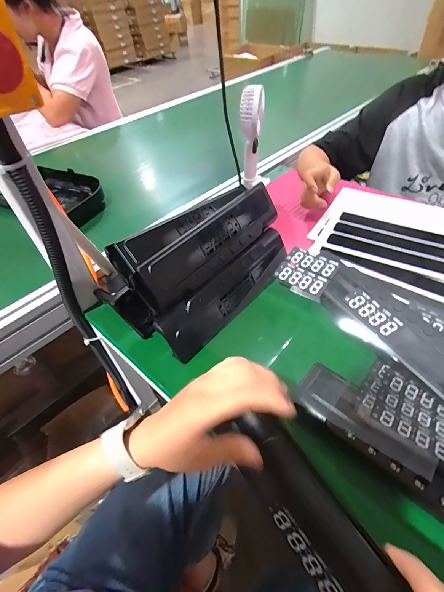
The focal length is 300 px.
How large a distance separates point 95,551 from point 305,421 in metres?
0.355

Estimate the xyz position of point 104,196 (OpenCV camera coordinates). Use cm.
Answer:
(-26.6, -22.5, 68.6)

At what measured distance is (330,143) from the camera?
0.749m

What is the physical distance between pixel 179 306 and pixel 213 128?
114.7 centimetres

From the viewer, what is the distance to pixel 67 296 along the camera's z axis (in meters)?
0.462

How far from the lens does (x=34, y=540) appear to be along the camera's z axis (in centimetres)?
29.0

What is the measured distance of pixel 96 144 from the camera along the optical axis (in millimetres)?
1044

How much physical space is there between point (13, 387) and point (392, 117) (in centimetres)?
126.4

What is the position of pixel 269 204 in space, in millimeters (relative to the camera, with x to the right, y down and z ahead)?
(75, -144, 476)

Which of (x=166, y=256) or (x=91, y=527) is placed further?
(x=91, y=527)

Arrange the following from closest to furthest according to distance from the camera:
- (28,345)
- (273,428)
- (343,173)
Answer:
(273,428) < (28,345) < (343,173)

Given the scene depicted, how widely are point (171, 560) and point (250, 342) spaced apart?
1.135ft

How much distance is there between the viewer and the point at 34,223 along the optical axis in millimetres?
371

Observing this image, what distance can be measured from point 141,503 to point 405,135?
875 millimetres

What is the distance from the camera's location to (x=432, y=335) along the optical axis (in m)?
0.363

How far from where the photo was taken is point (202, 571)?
0.643 meters

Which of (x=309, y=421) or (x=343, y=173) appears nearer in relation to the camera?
(x=309, y=421)

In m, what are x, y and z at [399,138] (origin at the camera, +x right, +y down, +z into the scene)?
(0.397, -0.352, 0.677)

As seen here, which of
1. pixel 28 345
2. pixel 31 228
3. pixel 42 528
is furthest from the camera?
pixel 28 345

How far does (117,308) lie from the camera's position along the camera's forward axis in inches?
16.41

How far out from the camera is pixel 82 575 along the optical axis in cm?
40.8

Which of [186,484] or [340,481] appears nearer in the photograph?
[340,481]

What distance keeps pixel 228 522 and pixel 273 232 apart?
72.6 centimetres
